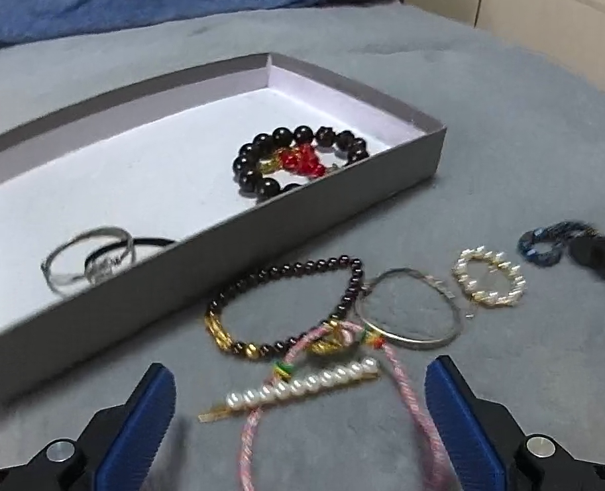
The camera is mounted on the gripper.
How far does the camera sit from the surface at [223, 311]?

17.1 cm.

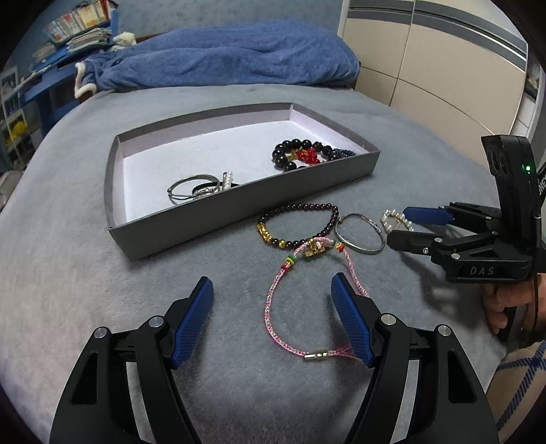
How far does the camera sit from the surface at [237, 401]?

7.9 cm.

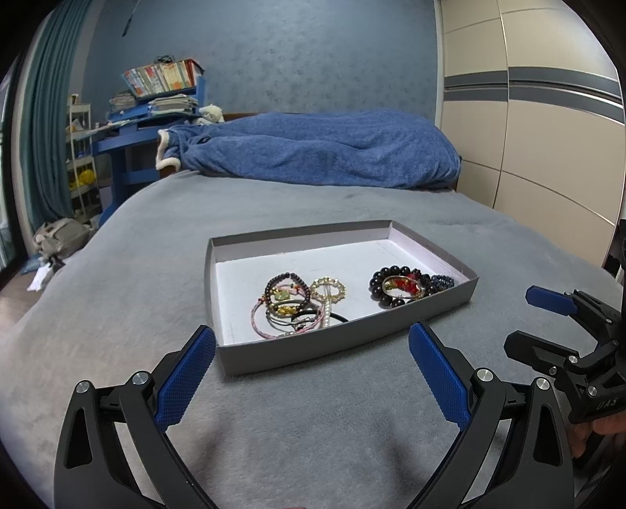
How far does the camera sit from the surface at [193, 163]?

85.6 cm.

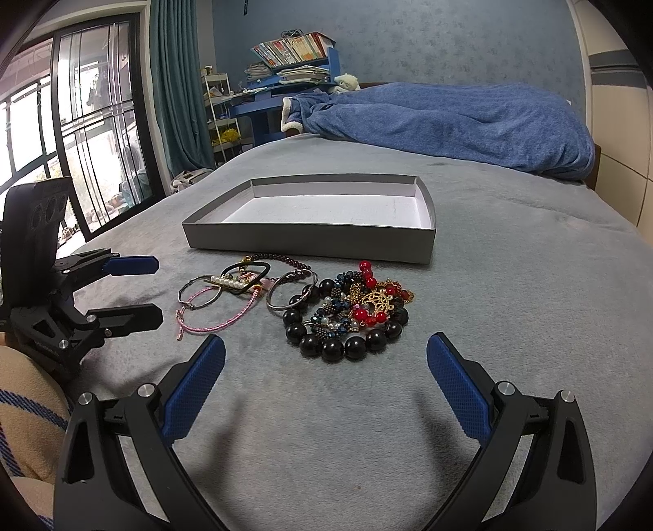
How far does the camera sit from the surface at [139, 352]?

15.7 cm.

